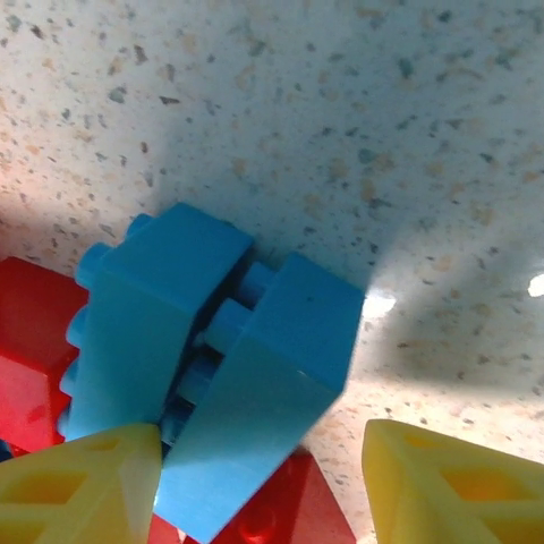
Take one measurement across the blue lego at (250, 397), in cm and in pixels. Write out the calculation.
Actual size ≈ 2.5 cm
Edges: (194, 361), (304, 432)
Apparent size = sqrt((304 - 194)^2 + (432 - 361)^2) = 131 px
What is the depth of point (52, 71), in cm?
9.5
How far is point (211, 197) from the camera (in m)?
0.097
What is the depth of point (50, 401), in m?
0.099
